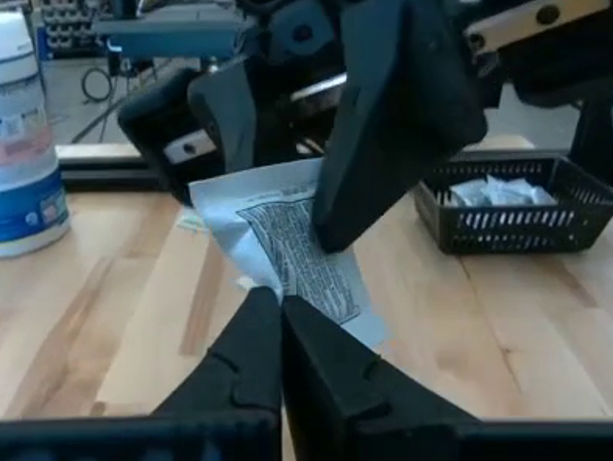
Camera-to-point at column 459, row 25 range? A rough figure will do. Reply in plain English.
The camera is separated from the point at column 459, row 25 by 168 mm.
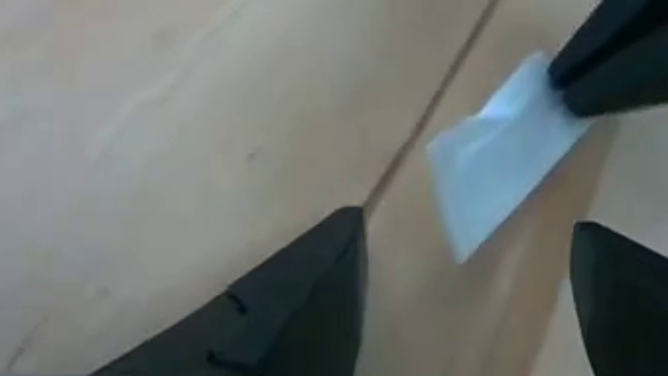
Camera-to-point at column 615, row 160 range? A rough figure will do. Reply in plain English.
The camera is separated from the point at column 615, row 160 by 146 mm.
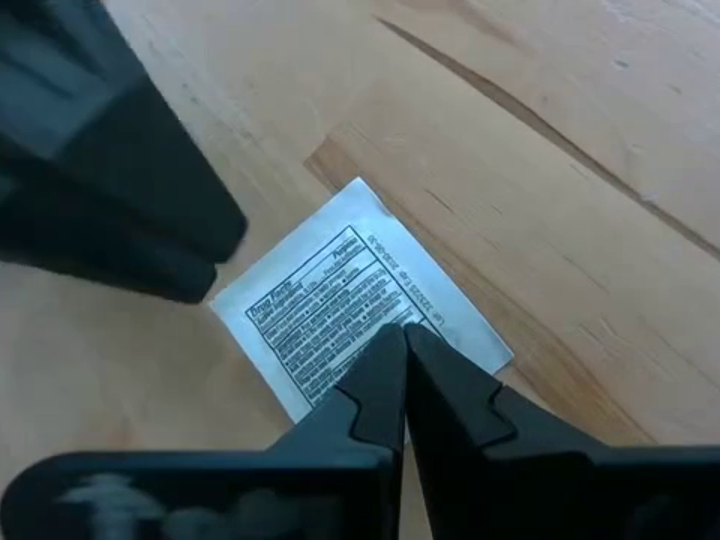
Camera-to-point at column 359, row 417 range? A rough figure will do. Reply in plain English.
The camera is separated from the point at column 359, row 417 by 66 mm.
